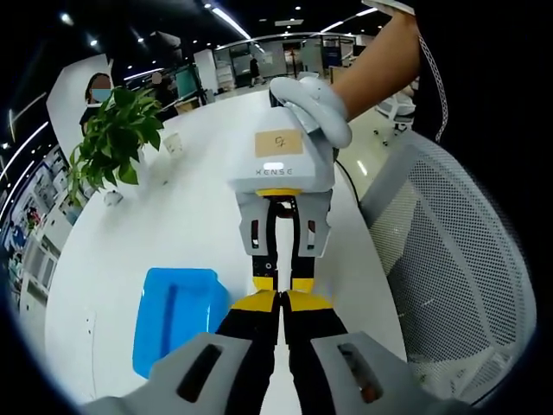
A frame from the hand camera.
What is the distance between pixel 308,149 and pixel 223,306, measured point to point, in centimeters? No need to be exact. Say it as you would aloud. twenty-two centimetres
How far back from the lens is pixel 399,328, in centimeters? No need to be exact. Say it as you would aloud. sixteen centimetres
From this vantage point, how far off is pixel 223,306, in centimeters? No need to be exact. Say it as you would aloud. twenty-one centimetres
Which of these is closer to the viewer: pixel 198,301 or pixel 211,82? pixel 198,301
